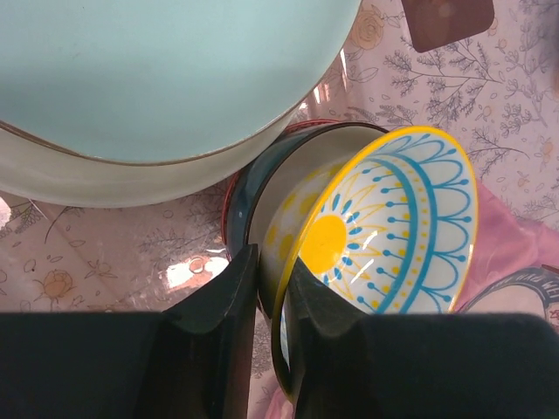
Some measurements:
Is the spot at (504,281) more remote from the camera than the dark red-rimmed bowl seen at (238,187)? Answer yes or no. Yes
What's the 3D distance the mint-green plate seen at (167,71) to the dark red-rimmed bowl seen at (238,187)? 65 mm
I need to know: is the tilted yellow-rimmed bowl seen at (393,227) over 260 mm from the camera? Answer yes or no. No
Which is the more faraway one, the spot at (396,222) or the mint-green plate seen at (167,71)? The spot at (396,222)
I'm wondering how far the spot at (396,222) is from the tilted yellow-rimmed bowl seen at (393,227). 3 mm
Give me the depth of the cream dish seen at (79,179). 152 mm
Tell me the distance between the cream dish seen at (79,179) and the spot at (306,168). 101 mm
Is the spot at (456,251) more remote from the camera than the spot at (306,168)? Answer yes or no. Yes
